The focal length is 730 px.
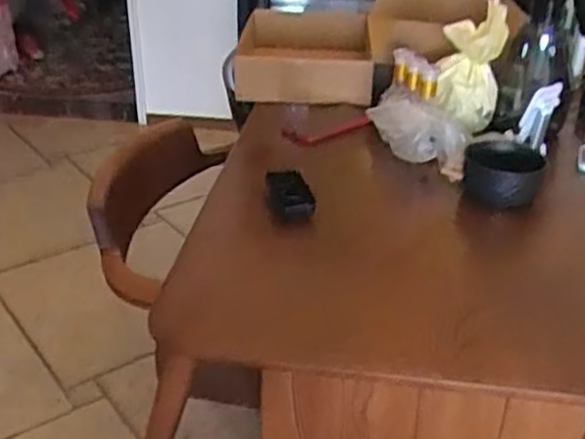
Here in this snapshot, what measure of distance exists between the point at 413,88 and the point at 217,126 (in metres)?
1.343

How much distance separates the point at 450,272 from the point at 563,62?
1.479ft

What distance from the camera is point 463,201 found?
106.2cm

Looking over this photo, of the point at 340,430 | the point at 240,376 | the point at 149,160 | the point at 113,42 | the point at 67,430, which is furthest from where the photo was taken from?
the point at 113,42

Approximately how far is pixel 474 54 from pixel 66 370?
119.3 centimetres

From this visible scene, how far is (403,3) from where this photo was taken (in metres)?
1.713

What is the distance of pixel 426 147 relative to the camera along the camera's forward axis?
1077 millimetres

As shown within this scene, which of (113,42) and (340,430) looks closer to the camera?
(340,430)

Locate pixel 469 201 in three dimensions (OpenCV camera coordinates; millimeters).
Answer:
(256, -26, 1059)

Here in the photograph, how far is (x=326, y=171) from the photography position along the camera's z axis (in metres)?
1.159

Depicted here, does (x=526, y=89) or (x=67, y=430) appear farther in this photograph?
(x=67, y=430)

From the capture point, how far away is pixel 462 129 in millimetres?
1096

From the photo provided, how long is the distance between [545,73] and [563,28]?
75 millimetres

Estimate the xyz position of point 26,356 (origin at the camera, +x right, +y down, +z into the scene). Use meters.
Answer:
(-0.639, 0.329, 1.750)

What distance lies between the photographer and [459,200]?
1062 millimetres

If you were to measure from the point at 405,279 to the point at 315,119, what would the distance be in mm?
385

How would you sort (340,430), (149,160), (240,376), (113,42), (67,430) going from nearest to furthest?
1. (340,430)
2. (240,376)
3. (149,160)
4. (67,430)
5. (113,42)

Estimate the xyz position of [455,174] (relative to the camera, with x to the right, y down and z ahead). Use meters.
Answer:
(0.239, -0.066, 1.077)

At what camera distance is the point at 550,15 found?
1198 mm

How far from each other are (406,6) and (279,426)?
1.138m

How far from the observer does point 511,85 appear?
1.233 m

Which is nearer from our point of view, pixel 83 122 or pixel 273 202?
pixel 273 202

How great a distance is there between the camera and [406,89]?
1.158 m
